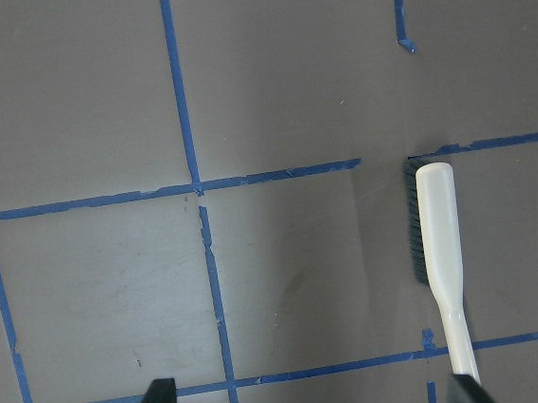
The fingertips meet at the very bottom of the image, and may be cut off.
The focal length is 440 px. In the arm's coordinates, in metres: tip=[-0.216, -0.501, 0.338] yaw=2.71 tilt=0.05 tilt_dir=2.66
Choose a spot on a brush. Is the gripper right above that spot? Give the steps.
Brush: pixel (431, 190)
Going straight down, the gripper lands at: (272, 245)
Error right in the image ≈ 0.163 m
Error up in the image ≈ 0.061 m
Image right, in the arm's axes = (cos(yaw), sin(yaw)) = (cos(2.71), sin(2.71)) = (-0.908, 0.418)
Image up, in the arm's axes = (-sin(yaw), cos(yaw)) = (-0.418, -0.908)
Move = error right * image right + error up * image up = 0.163 * (-0.908, 0.418) + 0.061 * (-0.418, -0.908) = (-0.174, 0.013) m
New position = tip + move = (-0.216, -0.501) + (-0.174, 0.013) = (-0.390, -0.488) m
Length of the move = sqrt((-0.174)^2 + 0.013^2) = 0.174 m
Lined up (within 0.02 m)? 0.174 >= 0.02, so no
